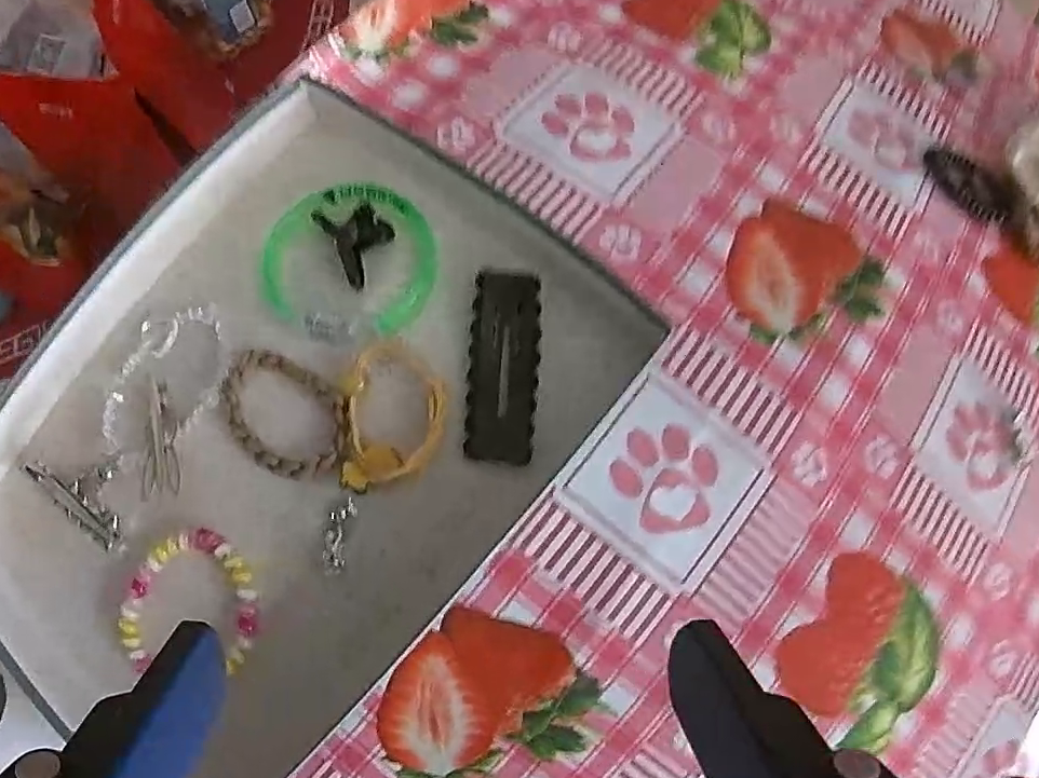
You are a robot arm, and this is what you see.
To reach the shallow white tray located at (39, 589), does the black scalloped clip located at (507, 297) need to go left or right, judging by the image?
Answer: left
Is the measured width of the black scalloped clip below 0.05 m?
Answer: yes
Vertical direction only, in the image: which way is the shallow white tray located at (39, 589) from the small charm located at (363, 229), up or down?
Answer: down
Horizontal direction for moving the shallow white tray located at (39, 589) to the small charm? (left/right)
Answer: right
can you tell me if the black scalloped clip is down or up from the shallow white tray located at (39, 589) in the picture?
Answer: up
